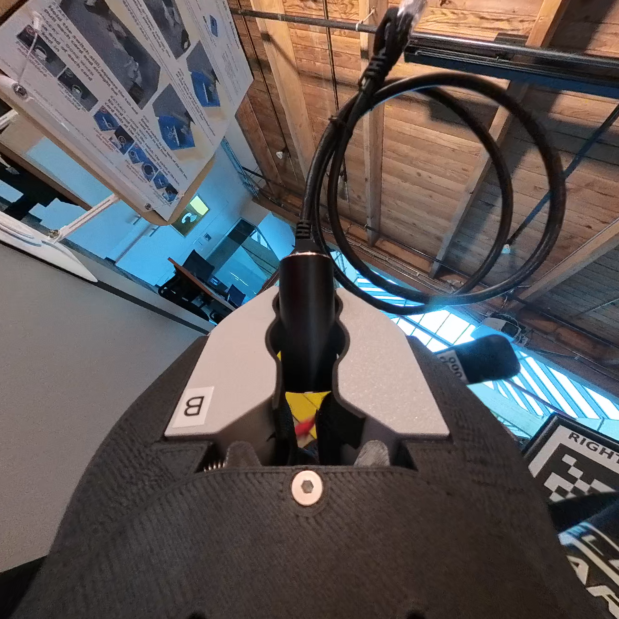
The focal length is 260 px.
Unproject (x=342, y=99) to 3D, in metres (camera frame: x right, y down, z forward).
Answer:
(0.394, -2.503, 3.095)

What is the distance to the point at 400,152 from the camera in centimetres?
319.4

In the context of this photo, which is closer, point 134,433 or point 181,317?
point 134,433

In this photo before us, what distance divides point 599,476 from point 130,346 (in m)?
0.935

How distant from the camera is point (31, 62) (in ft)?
1.016

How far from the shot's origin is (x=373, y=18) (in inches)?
81.43

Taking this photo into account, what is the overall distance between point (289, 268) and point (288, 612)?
8.6 cm

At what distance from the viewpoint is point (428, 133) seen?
2.774 meters

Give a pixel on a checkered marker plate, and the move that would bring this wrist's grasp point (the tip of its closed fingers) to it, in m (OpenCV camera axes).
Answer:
(583, 469), offset (0.613, 0.367, 0.437)

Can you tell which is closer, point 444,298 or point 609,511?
point 444,298

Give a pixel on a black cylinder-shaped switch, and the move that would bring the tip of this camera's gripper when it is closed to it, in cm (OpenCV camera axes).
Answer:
(306, 321), offset (0.0, 1.4, -4.6)

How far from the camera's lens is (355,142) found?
3514 mm

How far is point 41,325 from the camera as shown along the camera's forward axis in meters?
0.234

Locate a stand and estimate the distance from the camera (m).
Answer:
(110, 83), 0.381 m

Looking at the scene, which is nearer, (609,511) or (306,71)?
(609,511)

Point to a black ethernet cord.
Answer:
(535, 167)

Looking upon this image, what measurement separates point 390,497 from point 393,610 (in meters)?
0.014

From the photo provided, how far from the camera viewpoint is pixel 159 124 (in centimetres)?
45.7

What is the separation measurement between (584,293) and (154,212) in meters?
4.480

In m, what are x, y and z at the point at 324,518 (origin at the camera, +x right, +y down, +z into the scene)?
(0.003, 0.037, 0.045)

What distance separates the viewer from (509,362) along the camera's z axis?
249mm

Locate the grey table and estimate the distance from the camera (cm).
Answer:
(67, 368), 20.7 cm
